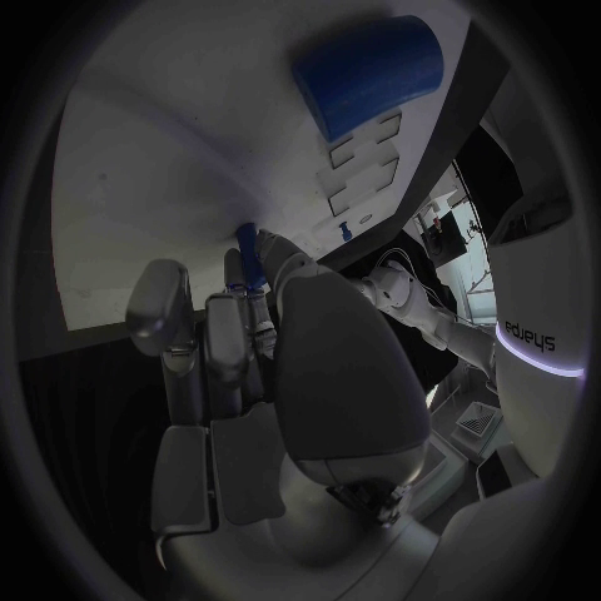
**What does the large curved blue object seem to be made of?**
It seems to be made of plastic.

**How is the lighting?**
Dim, with dark edges around the view.

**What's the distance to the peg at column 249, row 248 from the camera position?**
11.9 cm.

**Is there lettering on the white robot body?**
Yes, it reads "sharpa".

